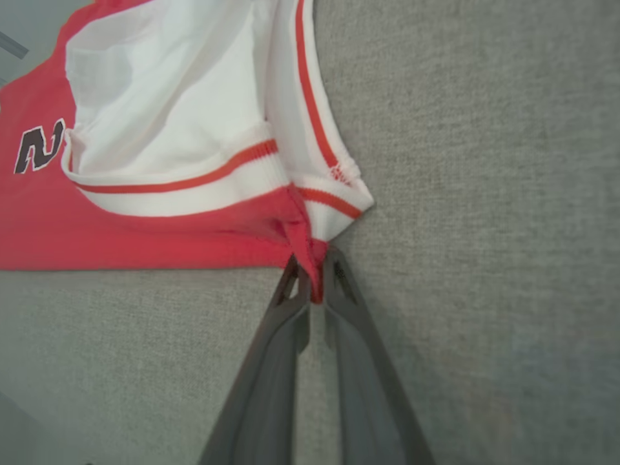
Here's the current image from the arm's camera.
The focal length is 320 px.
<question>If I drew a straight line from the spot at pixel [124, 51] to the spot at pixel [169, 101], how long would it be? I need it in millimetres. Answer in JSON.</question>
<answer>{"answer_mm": 58}</answer>
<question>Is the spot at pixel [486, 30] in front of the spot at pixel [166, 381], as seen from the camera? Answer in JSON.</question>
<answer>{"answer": true}</answer>
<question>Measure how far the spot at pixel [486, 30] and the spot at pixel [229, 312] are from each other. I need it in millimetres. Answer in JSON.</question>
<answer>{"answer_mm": 124}</answer>
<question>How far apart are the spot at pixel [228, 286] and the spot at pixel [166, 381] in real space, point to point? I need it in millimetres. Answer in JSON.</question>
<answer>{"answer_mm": 51}</answer>
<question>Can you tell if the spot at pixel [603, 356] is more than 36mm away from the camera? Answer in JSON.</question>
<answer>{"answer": true}</answer>
